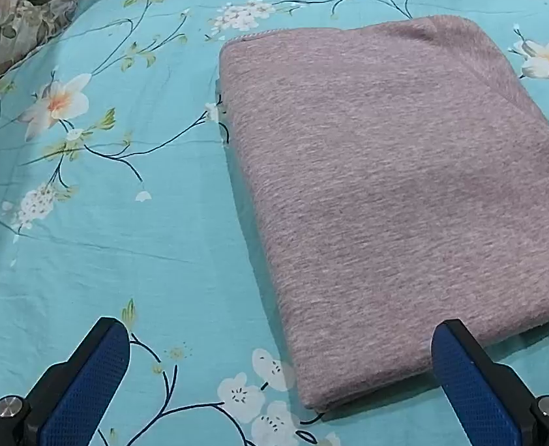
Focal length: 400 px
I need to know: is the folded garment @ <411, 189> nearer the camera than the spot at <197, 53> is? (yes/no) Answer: yes
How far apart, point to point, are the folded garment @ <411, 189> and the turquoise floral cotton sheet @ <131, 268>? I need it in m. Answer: 0.189 m
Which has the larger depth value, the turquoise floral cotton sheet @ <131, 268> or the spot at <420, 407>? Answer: the turquoise floral cotton sheet @ <131, 268>
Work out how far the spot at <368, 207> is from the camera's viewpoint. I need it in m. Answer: 0.222 m
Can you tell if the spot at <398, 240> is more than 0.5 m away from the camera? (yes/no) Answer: no
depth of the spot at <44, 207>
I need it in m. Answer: 0.310 m
